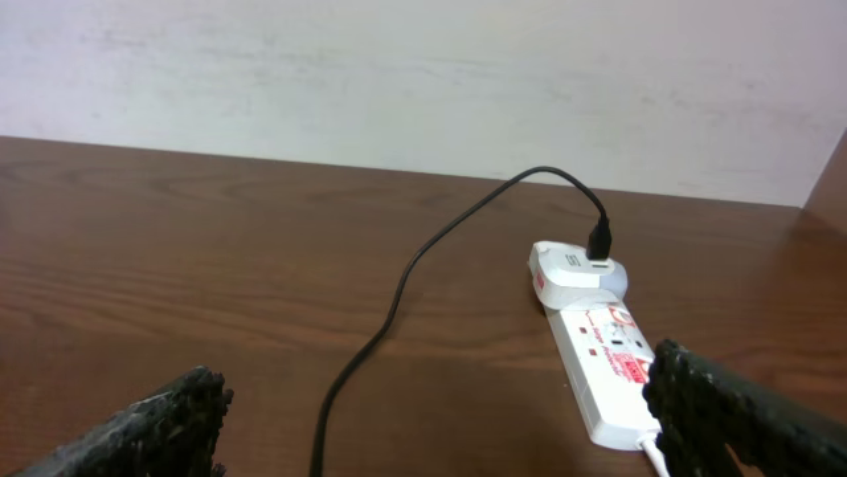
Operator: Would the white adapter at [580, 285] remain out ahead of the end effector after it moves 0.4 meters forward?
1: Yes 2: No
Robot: 2
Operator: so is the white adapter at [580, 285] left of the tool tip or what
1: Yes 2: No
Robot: 2
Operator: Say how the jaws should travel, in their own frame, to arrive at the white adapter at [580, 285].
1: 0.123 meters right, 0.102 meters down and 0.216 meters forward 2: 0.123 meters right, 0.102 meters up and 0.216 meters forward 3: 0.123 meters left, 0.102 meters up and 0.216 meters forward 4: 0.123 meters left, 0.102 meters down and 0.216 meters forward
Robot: 1
